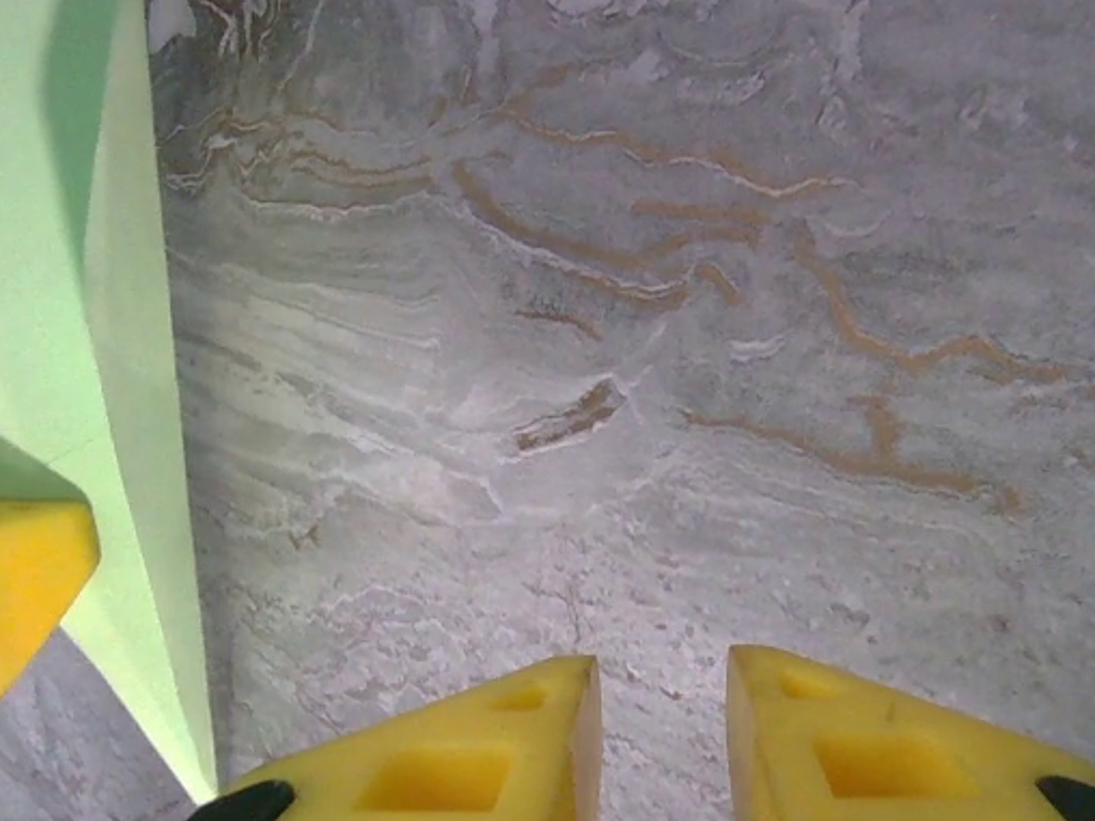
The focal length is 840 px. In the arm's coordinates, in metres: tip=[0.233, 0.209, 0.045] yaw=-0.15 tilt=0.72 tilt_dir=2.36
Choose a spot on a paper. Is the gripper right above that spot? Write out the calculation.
Paper: at (72, 395)
Going straight down, the gripper lands at: (792, 615)
Offset right in the image ≈ -0.141 m
Offset up in the image ≈ 0.030 m
Image right, in the arm's axes = (cos(yaw), sin(yaw)) = (cos(-0.15), sin(-0.15)) = (0.989, -0.149)
Image up, in the arm's axes = (-sin(yaw), cos(yaw)) = (0.149, 0.989)
Move = offset right × image right + offset up × image up = -0.141 × (0.989, -0.149) + 0.030 × (0.149, 0.989) = (-0.135, 0.051) m
Target = tip + move = (0.233, 0.209) + (-0.135, 0.051) = (0.098, 0.260) m
Distance to move = √((-0.135)² + 0.051²) = 0.144 m
Lined up (within 0.02 m)? 0.144 ≥ 0.02, so no
